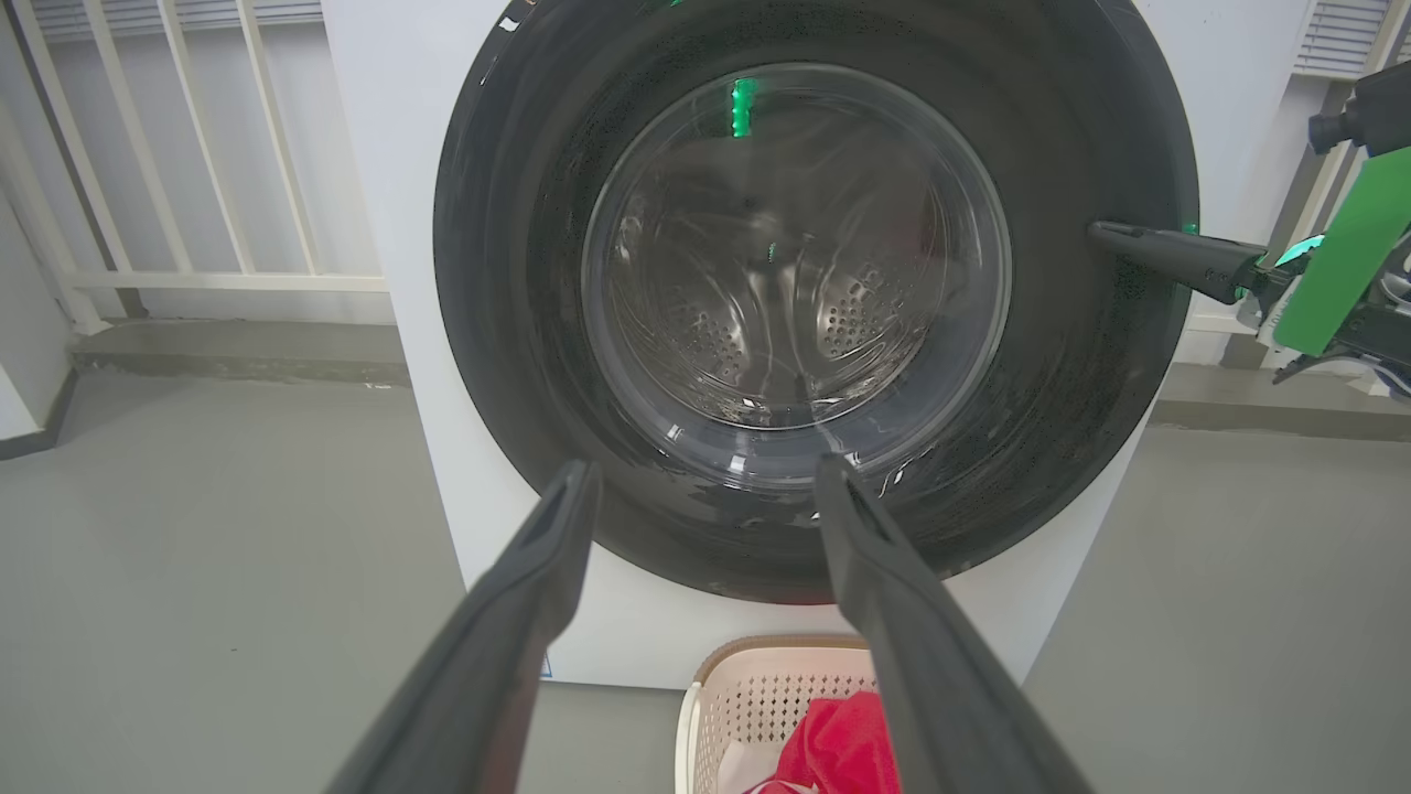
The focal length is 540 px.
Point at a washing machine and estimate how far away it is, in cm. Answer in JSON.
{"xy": [732, 205], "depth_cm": 37.8}
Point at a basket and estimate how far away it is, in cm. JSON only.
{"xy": [766, 674], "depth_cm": 50.8}
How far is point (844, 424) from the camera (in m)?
0.447
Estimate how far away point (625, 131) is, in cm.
33.2
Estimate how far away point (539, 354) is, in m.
0.391
